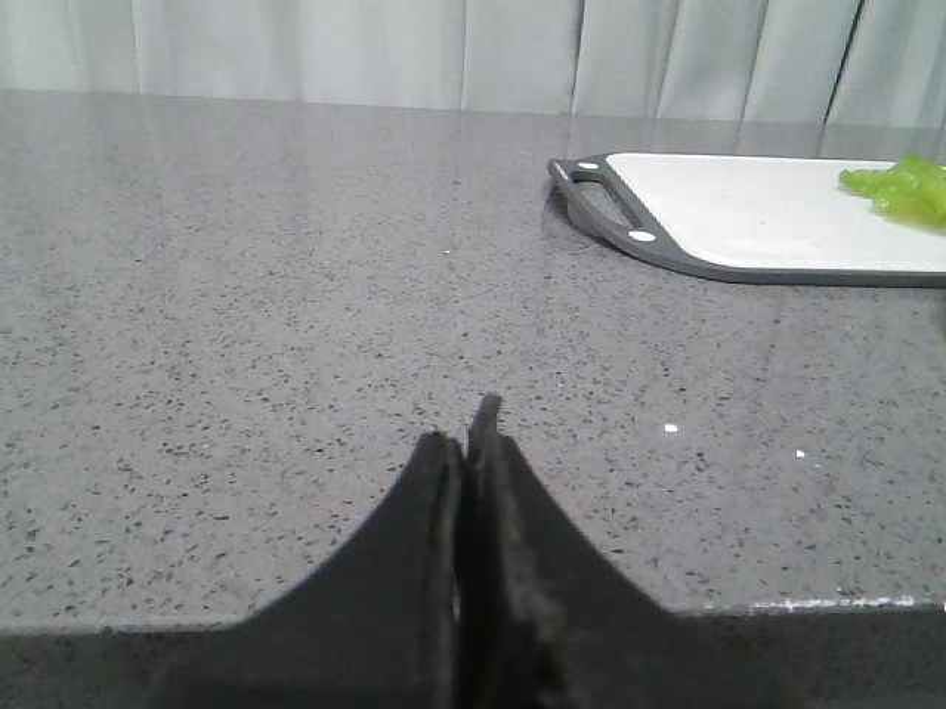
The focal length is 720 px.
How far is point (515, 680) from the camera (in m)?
0.07
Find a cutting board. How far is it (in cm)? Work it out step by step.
Location: (769, 214)
Opposite edges: (565, 214), (912, 225)
Apparent size = √((912 − 565)² + (225 − 214)²) = 347 px
Real size ≈ 22.3 cm
Depth = focal length × real size / apparent size = 720 × 22.3 / 347 = 46.3 cm
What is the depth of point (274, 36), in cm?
70.6
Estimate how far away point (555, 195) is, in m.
0.50
